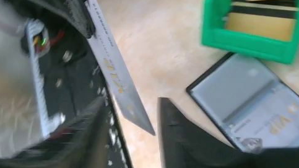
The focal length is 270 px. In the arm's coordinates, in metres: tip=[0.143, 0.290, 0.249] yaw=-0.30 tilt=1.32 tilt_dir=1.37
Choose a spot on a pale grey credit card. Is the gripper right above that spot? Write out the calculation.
Pale grey credit card: at (111, 63)
Spot straight below the gripper: (199, 152)
Gap right in the image ≈ -0.014 m
Gap up in the image ≈ 0.025 m
Image right, in the arm's axes = (cos(yaw), sin(yaw)) = (cos(-0.30), sin(-0.30)) = (0.955, -0.296)
Image up, in the arm's axes = (-sin(yaw), cos(yaw)) = (0.296, 0.955)
Move = gap right × image right + gap up × image up = -0.014 × (0.955, -0.296) + 0.025 × (0.296, 0.955) = (-0.006, 0.028) m
New position = tip + move = (0.143, 0.290) + (-0.006, 0.028) = (0.137, 0.318) m
Distance to move = √((-0.006)² + 0.028²) = 0.029 m
Lined up (within 0.02 m)? 0.029 ≥ 0.02, so no
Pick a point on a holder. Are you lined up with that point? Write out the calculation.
Holder: at (260, 109)
Spot straight below the gripper: (199, 152)
Gap right in the image ≈ 0.083 m
Gap up in the image ≈ 0.048 m
Image right, in the arm's axes = (cos(yaw), sin(yaw)) = (cos(-0.30), sin(-0.30)) = (0.955, -0.296)
Image up, in the arm's axes = (-sin(yaw), cos(yaw)) = (0.296, 0.955)
Move = gap right × image right + gap up × image up = 0.083 × (0.955, -0.296) + 0.048 × (0.296, 0.955) = (0.093, 0.021) m
New position = tip + move = (0.143, 0.290) + (0.093, 0.021) = (0.236, 0.311) m
Distance to move = √(0.093² + 0.021²) = 0.095 m
Lined up (within 0.02 m)? 0.095 ≥ 0.02, so no
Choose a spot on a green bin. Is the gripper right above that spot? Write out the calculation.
Green bin: at (266, 41)
Spot straight below the gripper: (199, 152)
Gap right in the image ≈ 0.100 m
Gap up in the image ≈ 0.122 m
Image right, in the arm's axes = (cos(yaw), sin(yaw)) = (cos(-0.30), sin(-0.30)) = (0.955, -0.296)
Image up, in the arm's axes = (-sin(yaw), cos(yaw)) = (0.296, 0.955)
Move = gap right × image right + gap up × image up = 0.100 × (0.955, -0.296) + 0.122 × (0.296, 0.955) = (0.132, 0.087) m
New position = tip + move = (0.143, 0.290) + (0.132, 0.087) = (0.275, 0.377) m
Distance to move = √(0.132² + 0.087²) = 0.158 m
Lined up (within 0.02 m)? 0.158 ≥ 0.02, so no
